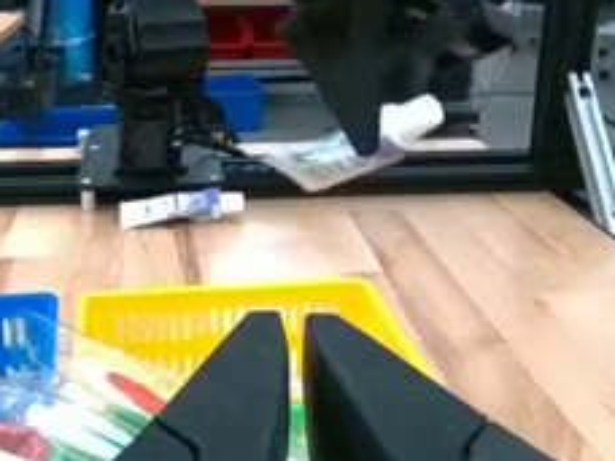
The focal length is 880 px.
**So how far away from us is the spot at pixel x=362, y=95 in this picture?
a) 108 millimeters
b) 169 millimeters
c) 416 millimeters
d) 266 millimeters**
c

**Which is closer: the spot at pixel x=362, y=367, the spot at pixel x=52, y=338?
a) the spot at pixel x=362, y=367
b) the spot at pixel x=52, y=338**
a

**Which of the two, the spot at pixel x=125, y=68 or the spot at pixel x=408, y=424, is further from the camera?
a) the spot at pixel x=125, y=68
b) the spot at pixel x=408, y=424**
a

